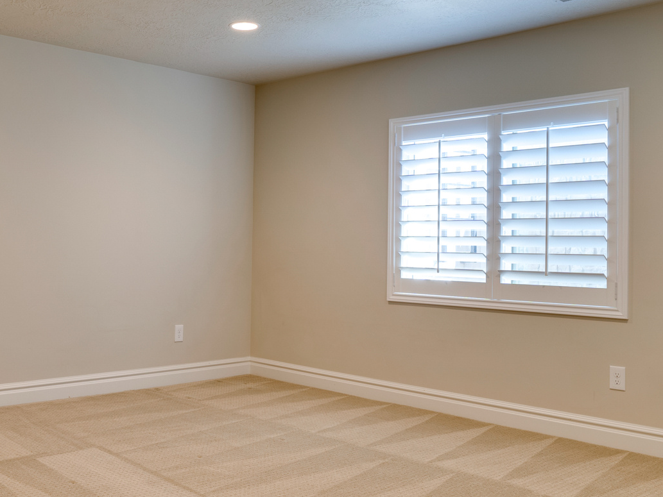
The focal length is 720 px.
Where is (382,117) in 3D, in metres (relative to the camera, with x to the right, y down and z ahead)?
(0.33, -0.89, 5.06)

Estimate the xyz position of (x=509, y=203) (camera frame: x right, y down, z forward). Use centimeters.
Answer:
(100, -25, 438)

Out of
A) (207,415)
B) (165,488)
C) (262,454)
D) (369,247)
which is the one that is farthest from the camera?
(369,247)

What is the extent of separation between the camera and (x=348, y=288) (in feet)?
17.1

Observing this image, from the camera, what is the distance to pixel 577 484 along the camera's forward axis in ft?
11.1

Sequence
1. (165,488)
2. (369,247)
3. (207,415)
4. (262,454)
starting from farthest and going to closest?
1. (369,247)
2. (207,415)
3. (262,454)
4. (165,488)

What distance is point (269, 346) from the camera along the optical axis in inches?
225

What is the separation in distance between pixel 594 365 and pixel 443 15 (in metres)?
2.06

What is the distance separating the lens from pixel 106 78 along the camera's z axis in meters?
4.83

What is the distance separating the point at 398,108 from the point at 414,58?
324 millimetres

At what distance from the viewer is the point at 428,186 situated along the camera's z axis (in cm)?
480

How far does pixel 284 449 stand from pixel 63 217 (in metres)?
2.17

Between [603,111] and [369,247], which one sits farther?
[369,247]

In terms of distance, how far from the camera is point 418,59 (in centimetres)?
490

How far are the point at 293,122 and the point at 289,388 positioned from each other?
6.63ft

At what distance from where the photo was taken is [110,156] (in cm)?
486

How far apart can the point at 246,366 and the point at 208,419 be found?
1569 millimetres

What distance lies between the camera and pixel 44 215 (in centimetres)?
449

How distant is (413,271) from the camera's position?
4.88 metres

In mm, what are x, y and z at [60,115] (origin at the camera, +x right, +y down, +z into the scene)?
(-1772, -870, 4574)

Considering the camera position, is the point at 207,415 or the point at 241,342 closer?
the point at 207,415

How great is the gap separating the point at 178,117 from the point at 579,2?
2737 millimetres

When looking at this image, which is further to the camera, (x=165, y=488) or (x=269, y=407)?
(x=269, y=407)
